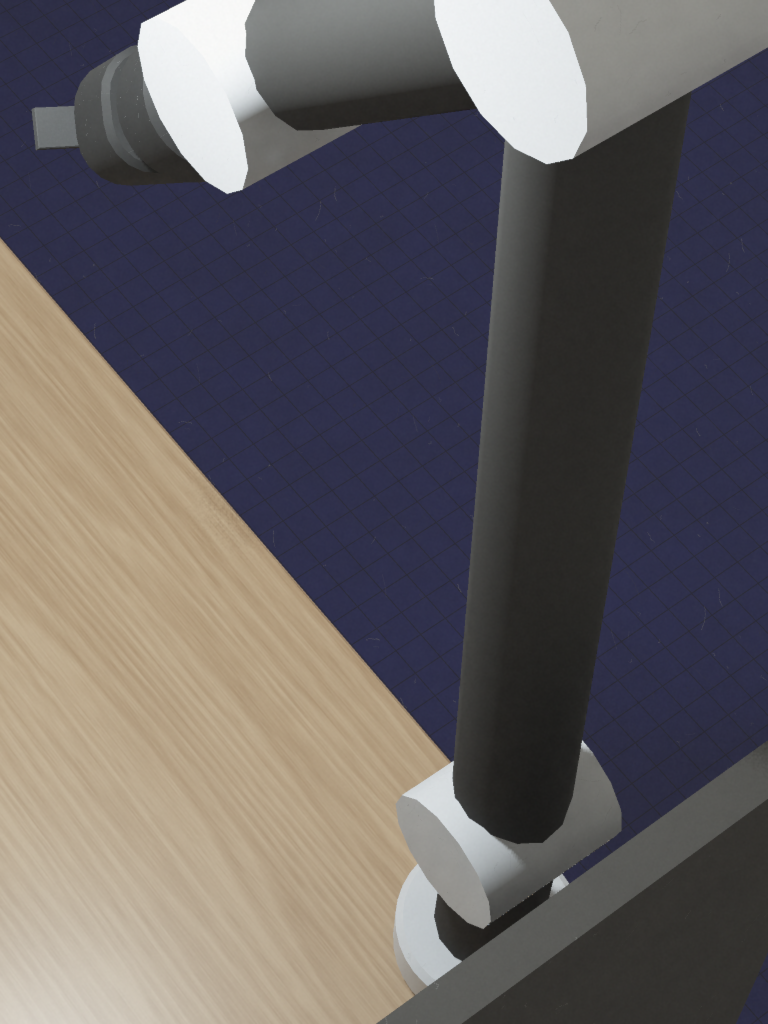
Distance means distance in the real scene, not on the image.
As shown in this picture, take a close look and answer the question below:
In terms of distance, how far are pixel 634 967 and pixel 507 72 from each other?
460mm

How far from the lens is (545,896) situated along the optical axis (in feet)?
4.328

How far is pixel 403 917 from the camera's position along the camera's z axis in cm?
138.5

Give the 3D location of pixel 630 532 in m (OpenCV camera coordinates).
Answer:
(0.262, 0.022, 2.665)

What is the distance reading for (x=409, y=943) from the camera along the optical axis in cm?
137.7

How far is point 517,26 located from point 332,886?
29.65 inches

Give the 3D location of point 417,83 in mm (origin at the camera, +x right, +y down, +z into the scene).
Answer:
(12, -151, 881)

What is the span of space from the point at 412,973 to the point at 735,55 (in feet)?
2.318

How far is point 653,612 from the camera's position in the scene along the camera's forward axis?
2614mm

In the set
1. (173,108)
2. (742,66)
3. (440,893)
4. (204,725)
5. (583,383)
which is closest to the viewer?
(583,383)

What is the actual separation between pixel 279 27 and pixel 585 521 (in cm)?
22.9

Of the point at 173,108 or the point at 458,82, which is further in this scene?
the point at 173,108

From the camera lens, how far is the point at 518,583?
1.042 m

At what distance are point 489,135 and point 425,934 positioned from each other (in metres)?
1.712

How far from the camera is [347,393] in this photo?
9.005ft

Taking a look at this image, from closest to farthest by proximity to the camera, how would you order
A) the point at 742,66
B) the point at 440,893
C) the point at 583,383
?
1. the point at 583,383
2. the point at 440,893
3. the point at 742,66

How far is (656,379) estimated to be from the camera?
9.096ft

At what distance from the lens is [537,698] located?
1.116m

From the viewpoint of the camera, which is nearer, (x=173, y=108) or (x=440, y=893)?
(x=173, y=108)

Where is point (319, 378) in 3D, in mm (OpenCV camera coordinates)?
(-71, -147, 2754)

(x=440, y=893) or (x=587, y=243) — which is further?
(x=440, y=893)

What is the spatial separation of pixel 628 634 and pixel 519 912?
130.4 centimetres

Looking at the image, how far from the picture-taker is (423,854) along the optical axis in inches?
50.47
